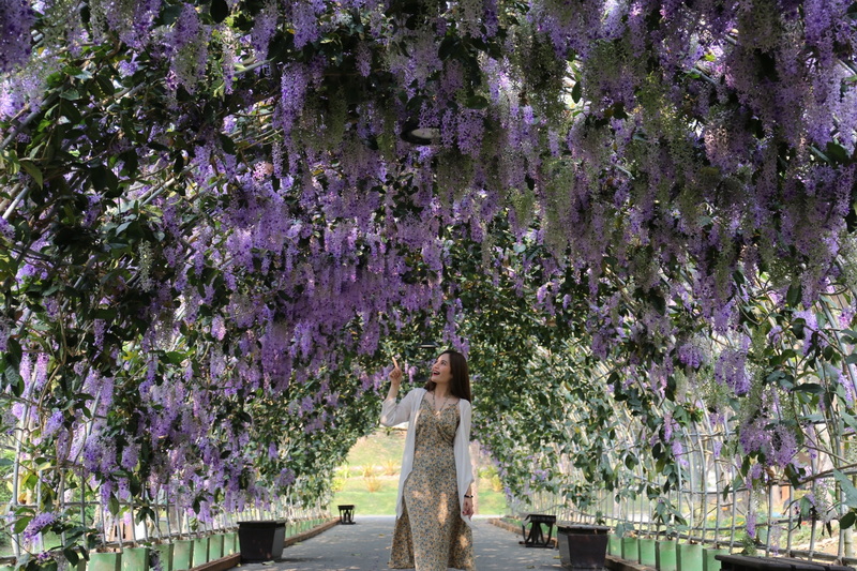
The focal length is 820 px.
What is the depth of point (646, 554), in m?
7.766
